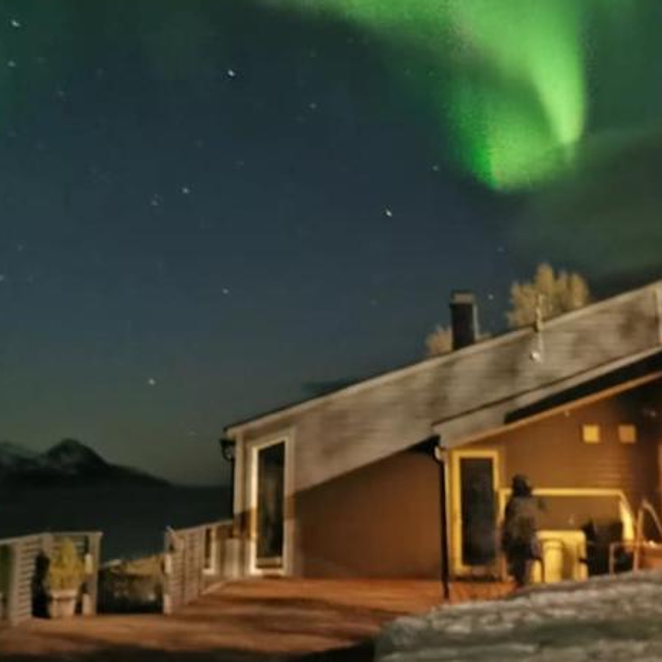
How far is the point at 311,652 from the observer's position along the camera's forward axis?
34.5 feet

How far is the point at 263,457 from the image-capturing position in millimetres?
20166

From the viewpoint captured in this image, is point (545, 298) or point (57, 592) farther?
point (545, 298)

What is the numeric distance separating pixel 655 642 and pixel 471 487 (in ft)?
44.7

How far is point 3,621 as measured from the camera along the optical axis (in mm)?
13486

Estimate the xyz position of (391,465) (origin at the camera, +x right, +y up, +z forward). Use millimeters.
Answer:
(1151, -2552, 19648)

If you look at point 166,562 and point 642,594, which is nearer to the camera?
point 642,594

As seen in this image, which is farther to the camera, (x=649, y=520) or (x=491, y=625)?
(x=649, y=520)

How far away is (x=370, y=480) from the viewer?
1963cm

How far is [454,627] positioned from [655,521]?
1092 centimetres

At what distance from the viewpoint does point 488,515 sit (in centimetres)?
1919

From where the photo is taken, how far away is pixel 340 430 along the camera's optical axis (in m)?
19.8

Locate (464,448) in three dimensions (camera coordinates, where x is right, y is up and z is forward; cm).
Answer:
(244, -215, 1889)

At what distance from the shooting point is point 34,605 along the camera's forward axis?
14027 mm

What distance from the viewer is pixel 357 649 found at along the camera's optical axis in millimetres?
10445

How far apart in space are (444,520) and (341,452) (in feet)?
16.4

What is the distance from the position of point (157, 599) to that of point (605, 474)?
8.02 meters

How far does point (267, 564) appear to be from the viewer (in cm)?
1964

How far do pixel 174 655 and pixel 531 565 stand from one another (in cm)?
511

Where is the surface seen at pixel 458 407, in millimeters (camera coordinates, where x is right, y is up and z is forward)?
(2508, -1497, 20285)

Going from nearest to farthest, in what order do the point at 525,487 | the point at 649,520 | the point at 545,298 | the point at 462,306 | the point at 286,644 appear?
the point at 286,644, the point at 525,487, the point at 649,520, the point at 462,306, the point at 545,298

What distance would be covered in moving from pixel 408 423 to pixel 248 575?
4.14 metres

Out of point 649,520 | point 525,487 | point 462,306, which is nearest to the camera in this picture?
point 525,487
